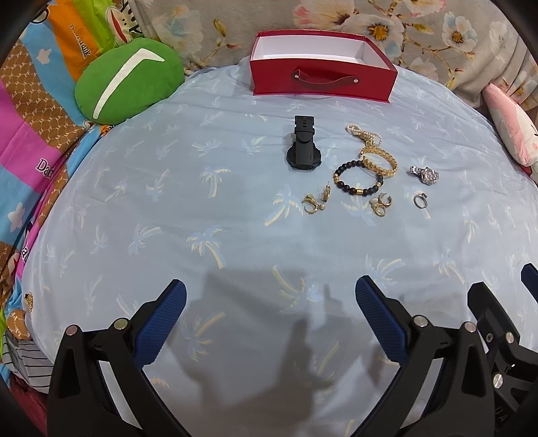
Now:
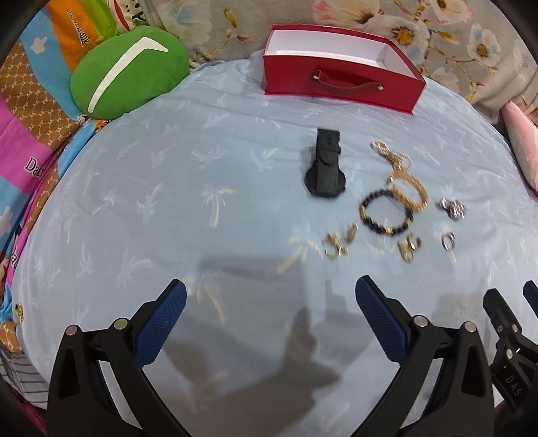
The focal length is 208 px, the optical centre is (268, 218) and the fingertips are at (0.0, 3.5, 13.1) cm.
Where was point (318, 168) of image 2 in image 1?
[296, 146]
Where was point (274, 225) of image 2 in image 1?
[262, 192]
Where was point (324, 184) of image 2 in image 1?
[301, 158]
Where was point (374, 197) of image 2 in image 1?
[347, 167]
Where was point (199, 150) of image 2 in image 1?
[198, 142]
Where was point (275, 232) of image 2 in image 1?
[263, 197]
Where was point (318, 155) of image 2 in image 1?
[296, 137]
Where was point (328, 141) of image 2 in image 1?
[303, 124]
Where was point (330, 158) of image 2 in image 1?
[305, 138]
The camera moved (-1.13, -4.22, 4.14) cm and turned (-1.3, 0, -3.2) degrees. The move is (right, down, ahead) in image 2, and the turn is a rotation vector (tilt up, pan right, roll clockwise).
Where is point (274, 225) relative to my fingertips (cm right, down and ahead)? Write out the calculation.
Same point in image 1: (262, 192)
Lens distortion: small
With the camera's turn undone = (262, 192) rotated by (1.3, 0, 3.2) degrees = (264, 187)
Parallax in y = 187 - 225 = -38 px
Pixels from centre = 187 - 218 = -31 px
Depth = (focal length · move down - pixels from centre · move ahead) / parallax = (208 · (-4.22) - (-31) · 4.14) / (-38) = (-877.76 - (-128.34)) / (-38) = -749.42 / (-38) = 19.7 cm
Right of the camera = (x - centre x) · depth / focal length = (274 - 268) · 19.7 / 208 = 0.6 cm
Down from the camera = (y - centre y) · depth / focal length = (225 - 218) · 19.7 / 208 = 0.7 cm
From the fingertips = (right, down, depth) - fingertips = (0.6, 0.7, 19.7) - (0.0, 3.5, 13.1) = (0.6, -2.8, 6.6) cm
Is that point where the fingertips would close? no
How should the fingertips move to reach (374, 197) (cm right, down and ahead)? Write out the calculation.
Same point in image 1: (347, 167)
Lens distortion: noticeable, but triangulation still works here
With the camera's turn undone = (347, 167) rotated by (1.3, 0, 3.2) degrees = (350, 166)
Parallax in y = 166 - 197 = -31 px
Pixels from centre = 166 - 218 = -52 px
Depth = (focal length · move down - pixels from centre · move ahead) / parallax = (208 · (-4.22) - (-52) · 4.14) / (-31) = (-877.76 - (-215.28)) / (-31) = -662.48 / (-31) = 21.4 cm
Right of the camera ≈ 12.0 cm
Down from the camera ≈ -2.4 cm
From the fingertips = (right, down, depth) - fingertips = (12.0, -2.4, 21.4) - (0.0, 3.5, 13.1) = (12.0, -5.9, 8.3) cm
Is that point where the fingertips would close? no
